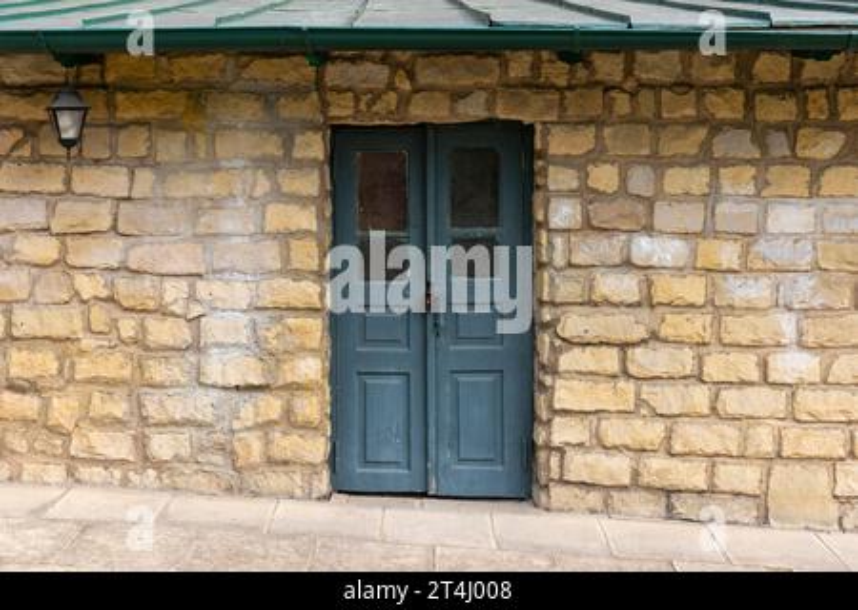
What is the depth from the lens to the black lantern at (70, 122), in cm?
443.0
